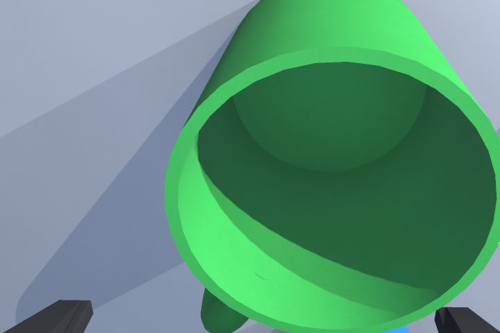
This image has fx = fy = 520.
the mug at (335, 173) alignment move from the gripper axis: 0.024m to the right, 0.006m up
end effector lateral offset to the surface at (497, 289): 0.100m to the right
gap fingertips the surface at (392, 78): 0.095m
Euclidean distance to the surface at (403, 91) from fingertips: 0.095m
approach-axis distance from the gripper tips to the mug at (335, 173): 0.072m
